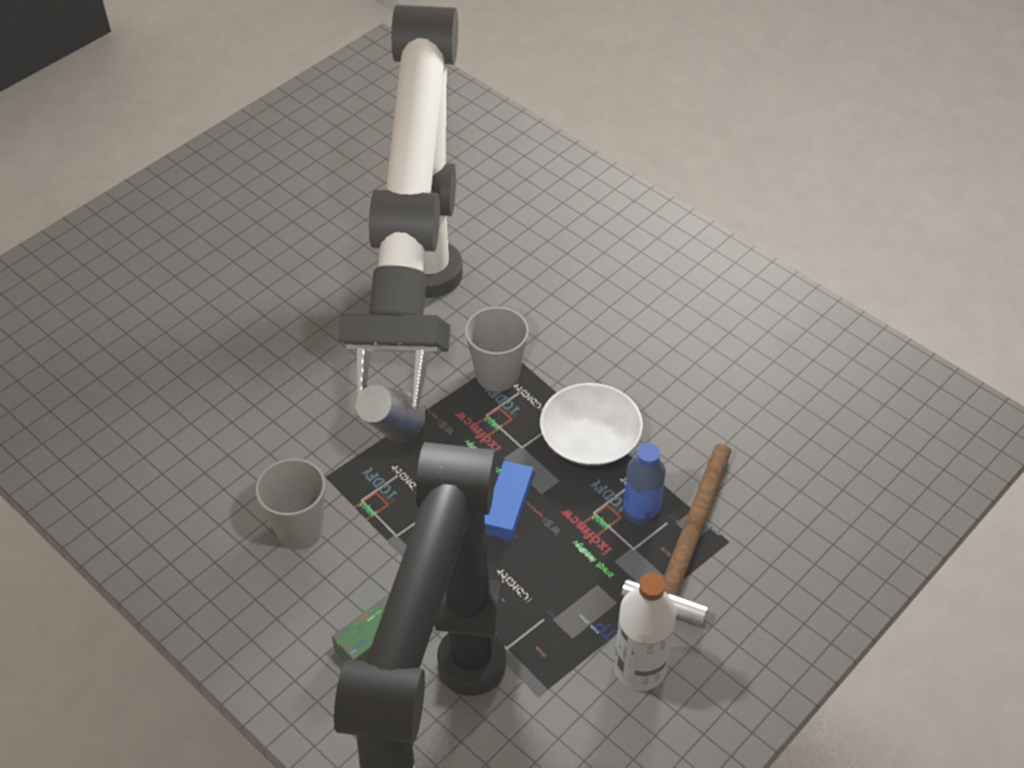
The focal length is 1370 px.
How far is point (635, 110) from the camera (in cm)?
360.3
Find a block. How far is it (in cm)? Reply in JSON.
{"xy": [508, 499], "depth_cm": 187.4}
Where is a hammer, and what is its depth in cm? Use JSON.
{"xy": [691, 539], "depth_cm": 183.4}
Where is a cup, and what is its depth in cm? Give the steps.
Location: (497, 337)
Endpoints: (484, 387), (501, 307)
Apparent size = √((501 − 484)² + (387 − 307)²) = 82 px
Real size ≈ 11.8 cm
Distance = focal length × real size ÷ apparent size = 1370 × 11.8 ÷ 82 = 197.1 cm
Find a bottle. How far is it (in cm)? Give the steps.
Location: (644, 634)
Endpoints: (618, 628), (672, 635)
Apparent size = √((672 − 618)² + (635 − 628)²) = 54 px
Real size ≈ 6.4 cm
Distance = focal length × real size ÷ apparent size = 1370 × 6.4 ÷ 54 = 162.4 cm
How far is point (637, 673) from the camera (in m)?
1.69
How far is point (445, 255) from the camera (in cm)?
212.6
